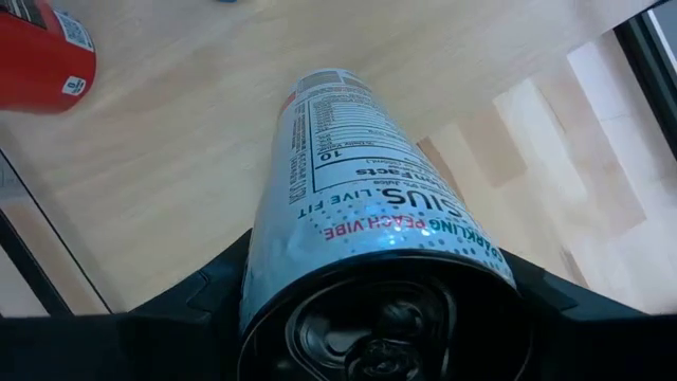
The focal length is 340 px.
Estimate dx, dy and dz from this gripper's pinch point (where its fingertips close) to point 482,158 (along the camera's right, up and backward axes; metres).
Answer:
(0.146, 0.049, -0.256)

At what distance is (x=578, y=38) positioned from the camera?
211 mm

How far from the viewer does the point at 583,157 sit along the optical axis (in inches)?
14.31

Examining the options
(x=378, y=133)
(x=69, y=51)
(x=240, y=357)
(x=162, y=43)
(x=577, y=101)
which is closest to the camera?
(x=240, y=357)

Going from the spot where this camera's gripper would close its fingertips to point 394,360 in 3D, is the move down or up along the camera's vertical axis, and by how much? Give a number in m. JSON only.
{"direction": "down", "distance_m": 0.019}

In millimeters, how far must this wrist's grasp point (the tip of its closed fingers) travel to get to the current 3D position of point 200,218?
151

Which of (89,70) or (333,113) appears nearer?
(333,113)

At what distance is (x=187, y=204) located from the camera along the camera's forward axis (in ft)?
0.730

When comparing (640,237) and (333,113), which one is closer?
(333,113)

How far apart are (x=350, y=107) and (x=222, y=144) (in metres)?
0.121

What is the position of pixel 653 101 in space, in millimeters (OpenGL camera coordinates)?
(331, 89, -353)

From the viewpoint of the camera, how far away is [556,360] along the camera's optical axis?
6.0 cm

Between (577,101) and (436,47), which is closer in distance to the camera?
(436,47)

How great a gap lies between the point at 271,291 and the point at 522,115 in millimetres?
375

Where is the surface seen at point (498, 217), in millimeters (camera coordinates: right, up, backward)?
(177, -33, -371)

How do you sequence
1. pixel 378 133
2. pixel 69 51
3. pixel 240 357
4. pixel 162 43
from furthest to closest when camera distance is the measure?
pixel 162 43 > pixel 69 51 > pixel 378 133 > pixel 240 357

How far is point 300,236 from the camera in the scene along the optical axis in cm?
6.9

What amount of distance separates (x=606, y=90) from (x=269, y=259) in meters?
0.430

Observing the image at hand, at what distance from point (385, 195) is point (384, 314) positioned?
0.080 ft

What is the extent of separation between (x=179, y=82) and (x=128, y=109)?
3.7 cm

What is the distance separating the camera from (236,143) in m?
0.219

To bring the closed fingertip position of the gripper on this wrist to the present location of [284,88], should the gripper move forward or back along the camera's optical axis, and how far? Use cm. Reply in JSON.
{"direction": "forward", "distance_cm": 10.6}

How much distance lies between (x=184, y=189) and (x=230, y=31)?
0.342 feet

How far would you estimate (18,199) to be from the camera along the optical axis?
0.695 ft

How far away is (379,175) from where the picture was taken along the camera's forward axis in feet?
0.260

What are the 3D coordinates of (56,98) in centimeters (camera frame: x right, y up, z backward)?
(-15.9, 5.0, -19.3)

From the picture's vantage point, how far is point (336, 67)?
0.213 meters
